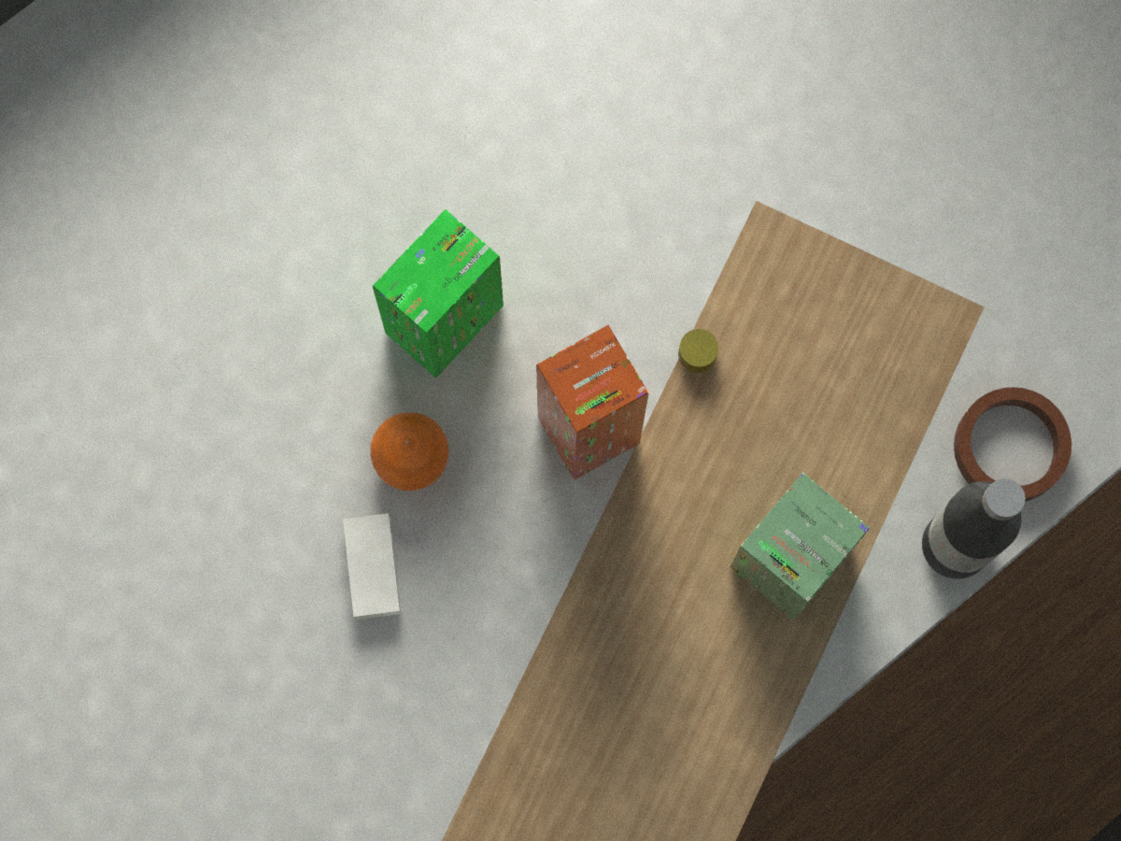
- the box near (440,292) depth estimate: 196 cm.
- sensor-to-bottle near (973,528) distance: 191 cm.
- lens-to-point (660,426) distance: 210 cm.
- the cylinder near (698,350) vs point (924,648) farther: Point (924,648).
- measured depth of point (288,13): 218 cm.
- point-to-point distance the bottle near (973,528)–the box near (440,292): 47 cm.
